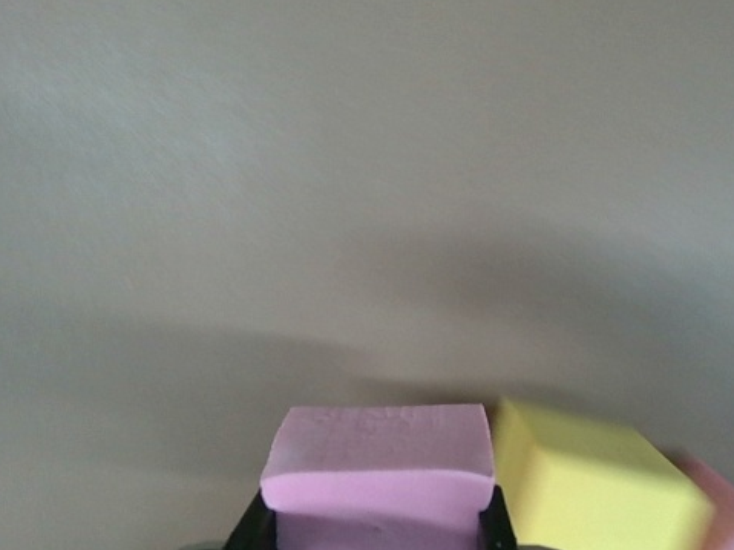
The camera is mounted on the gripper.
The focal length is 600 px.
Which object has the greater depth, the point at column 428, row 434 or the point at column 215, row 394? Format: JSON
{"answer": "point at column 215, row 394"}
Can you tell if the point at column 54, row 536 is more than 20 cm away from the camera? Format: JSON
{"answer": true}
Find out if the point at column 166, row 132 is farther than 20 cm from the camera
Format: JSON
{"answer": true}
What's the camera depth reading for the point at column 662, row 262 (cm)? Roughly is fine. Format: JSON
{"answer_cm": 24}
Depth estimate for the point at column 488, row 383, please. Measure in cm. Roughly is fine. Format: JSON
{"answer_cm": 25}
For this image, determine the depth of the point at column 155, row 311. Measure in cm. Roughly is fine. Format: JSON
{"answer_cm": 25}
Work out how far the point at column 155, row 311 is from the point at column 166, row 132. Measure in cm. Roughly is fine. Format: JSON
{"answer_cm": 7}
